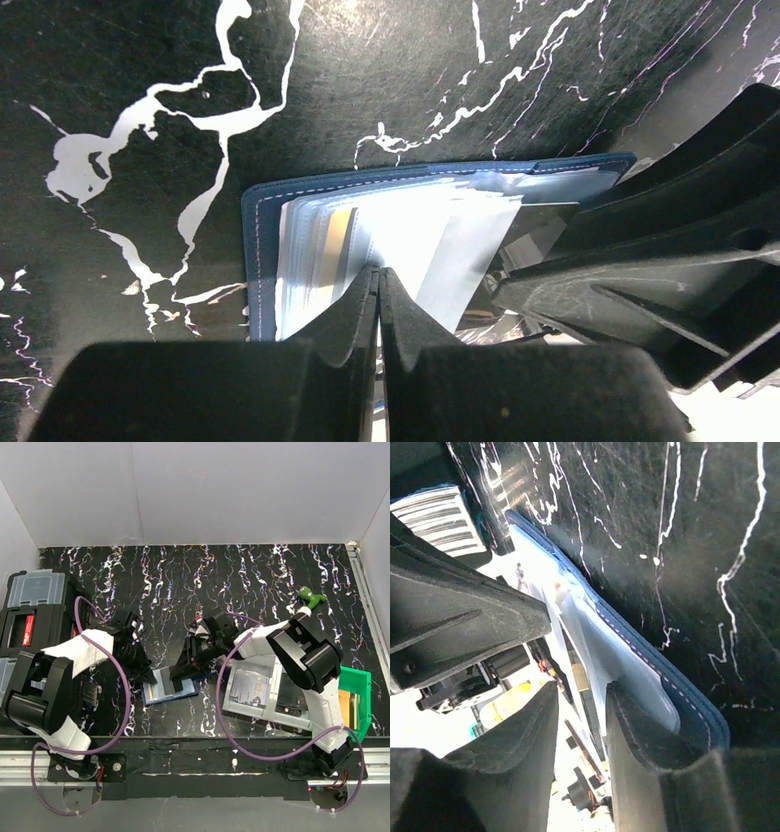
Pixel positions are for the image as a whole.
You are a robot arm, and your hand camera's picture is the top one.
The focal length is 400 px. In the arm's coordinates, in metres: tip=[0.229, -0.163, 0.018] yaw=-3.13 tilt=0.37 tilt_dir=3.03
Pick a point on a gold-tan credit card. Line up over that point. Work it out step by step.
Gold-tan credit card: at (338, 244)
Spot straight below the gripper: (367, 249)
Error right in the picture: about -0.012 m
Error up in the picture: about 0.016 m
Picture right, in the arm's axes = (cos(yaw), sin(yaw)) = (cos(-3.13), sin(-3.13)) = (-1.000, -0.012)
Picture up, in the arm's axes = (-sin(yaw), cos(yaw)) = (0.012, -1.000)
Move = error right * picture right + error up * picture up = -0.012 * (-1.000, -0.012) + 0.016 * (0.012, -1.000) = (0.012, -0.016) m
New position = tip + move = (0.229, -0.163) + (0.012, -0.016) = (0.241, -0.179) m
Length of the move = sqrt(0.012^2 + (-0.016)^2) = 0.02000 m
Lined up before the move (within 0.02 m)? 0.02000 >= 0.02, so no
